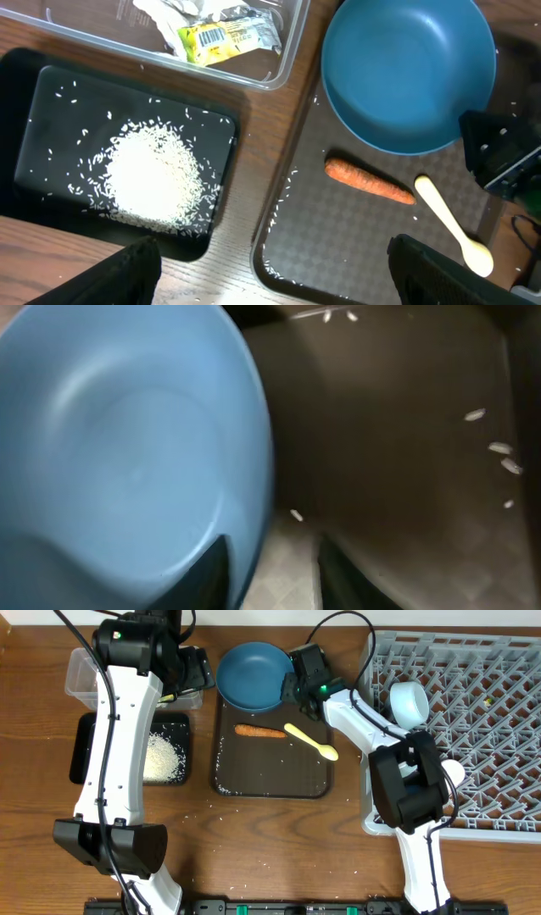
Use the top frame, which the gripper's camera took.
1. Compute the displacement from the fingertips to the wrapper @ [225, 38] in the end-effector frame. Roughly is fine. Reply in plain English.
Along the gripper's own axes, the wrapper @ [225, 38] is offset from the fingertips by 5 centimeters left, 5 centimeters up and 24 centimeters forward.
